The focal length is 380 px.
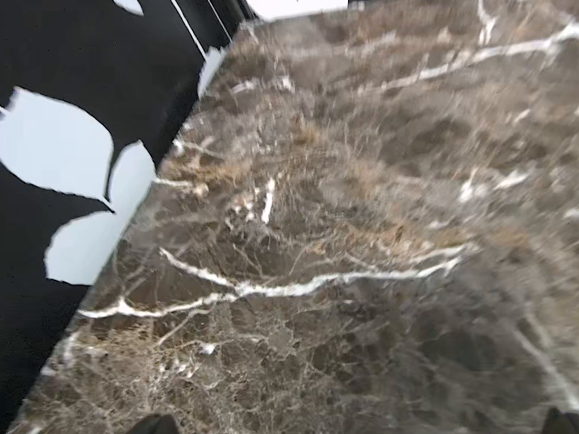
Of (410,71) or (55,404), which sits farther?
(410,71)

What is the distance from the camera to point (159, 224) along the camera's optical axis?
1.125 feet

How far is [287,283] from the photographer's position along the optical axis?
257mm

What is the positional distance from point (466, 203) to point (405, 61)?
0.158 metres

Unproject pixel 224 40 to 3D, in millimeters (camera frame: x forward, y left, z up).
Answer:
(493, 75, 204)

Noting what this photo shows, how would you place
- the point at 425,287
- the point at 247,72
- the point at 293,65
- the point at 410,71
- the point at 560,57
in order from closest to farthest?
the point at 425,287, the point at 560,57, the point at 410,71, the point at 293,65, the point at 247,72

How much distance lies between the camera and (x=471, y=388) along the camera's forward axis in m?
0.177

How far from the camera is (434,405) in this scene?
0.181m

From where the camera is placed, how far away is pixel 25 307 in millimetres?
329

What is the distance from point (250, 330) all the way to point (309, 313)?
0.040m

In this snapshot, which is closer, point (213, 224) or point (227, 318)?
point (227, 318)

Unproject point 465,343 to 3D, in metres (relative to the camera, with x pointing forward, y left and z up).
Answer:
(0.189, -0.093, -0.063)

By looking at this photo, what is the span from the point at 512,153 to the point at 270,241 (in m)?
0.178

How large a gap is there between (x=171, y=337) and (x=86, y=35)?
253 mm

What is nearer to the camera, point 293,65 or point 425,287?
point 425,287

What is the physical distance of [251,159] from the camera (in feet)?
1.120

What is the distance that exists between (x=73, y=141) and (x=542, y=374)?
37.3 centimetres

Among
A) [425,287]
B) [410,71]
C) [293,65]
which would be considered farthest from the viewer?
[293,65]

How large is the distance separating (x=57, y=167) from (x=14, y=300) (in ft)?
0.322

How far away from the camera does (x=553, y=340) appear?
0.561 ft

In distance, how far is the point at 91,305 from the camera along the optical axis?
0.322 meters

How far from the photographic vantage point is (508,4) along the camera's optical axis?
0.315m

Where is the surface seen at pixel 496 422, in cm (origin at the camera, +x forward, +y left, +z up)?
(16.5, -9.8, -9.1)
